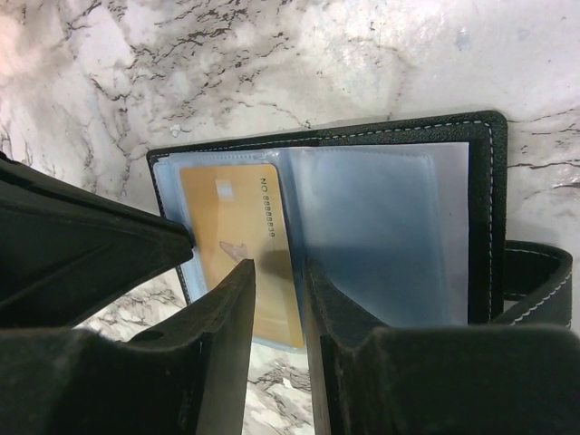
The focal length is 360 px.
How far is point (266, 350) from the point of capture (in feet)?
0.648

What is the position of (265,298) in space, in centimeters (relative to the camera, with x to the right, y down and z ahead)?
(-1.3, 3.6, 16.3)

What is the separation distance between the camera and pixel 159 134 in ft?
0.577

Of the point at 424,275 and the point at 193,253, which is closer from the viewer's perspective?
the point at 424,275

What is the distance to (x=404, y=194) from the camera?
11.7 centimetres

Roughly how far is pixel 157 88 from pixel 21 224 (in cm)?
8.1

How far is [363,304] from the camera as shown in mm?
141

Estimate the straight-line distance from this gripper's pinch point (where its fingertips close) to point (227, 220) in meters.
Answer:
0.032

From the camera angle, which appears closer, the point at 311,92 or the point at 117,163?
the point at 311,92

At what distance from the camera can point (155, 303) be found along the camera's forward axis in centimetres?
24.2

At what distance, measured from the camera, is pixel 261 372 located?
20.8cm

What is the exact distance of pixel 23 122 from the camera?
244 millimetres

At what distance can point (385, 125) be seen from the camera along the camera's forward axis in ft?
0.382

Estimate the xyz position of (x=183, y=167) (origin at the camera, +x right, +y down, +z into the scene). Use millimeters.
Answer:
(-51, -24, 165)

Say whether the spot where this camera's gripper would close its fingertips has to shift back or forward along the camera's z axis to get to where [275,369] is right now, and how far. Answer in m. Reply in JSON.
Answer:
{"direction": "forward", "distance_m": 0.051}

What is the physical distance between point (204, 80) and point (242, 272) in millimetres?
83

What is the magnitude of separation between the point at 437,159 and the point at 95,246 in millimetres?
133

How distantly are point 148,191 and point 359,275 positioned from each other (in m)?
0.128

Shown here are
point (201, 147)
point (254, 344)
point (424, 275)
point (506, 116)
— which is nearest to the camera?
point (506, 116)

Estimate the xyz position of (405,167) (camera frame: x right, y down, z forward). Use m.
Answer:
(0.036, -0.017, 0.115)

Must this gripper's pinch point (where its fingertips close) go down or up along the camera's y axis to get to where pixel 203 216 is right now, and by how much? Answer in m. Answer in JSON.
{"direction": "up", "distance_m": 0.021}

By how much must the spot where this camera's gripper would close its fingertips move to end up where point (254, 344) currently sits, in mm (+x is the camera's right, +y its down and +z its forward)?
(-16, 52, 53)

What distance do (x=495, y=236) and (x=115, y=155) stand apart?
192 mm

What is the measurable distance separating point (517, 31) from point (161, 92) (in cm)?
14.0

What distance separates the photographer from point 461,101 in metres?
0.104

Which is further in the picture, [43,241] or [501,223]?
[43,241]

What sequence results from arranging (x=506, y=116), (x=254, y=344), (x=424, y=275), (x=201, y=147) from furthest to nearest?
(x=254, y=344), (x=201, y=147), (x=424, y=275), (x=506, y=116)
